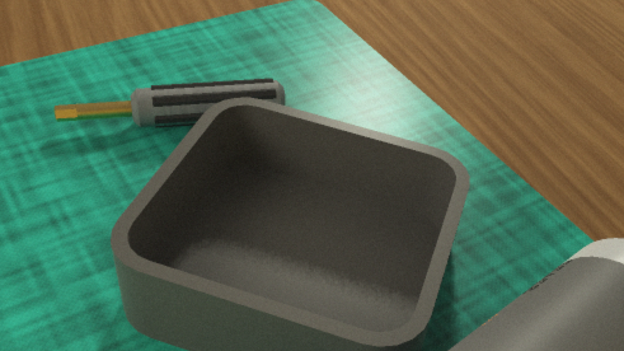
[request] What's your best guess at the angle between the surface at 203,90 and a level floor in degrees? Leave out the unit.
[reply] 9
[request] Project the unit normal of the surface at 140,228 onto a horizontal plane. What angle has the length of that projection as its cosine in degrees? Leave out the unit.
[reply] 0
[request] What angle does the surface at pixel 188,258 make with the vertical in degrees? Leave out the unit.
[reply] 90
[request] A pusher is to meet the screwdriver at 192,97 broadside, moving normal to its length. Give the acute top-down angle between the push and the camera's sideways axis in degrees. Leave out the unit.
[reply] 75
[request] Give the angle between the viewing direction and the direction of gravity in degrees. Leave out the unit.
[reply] 48
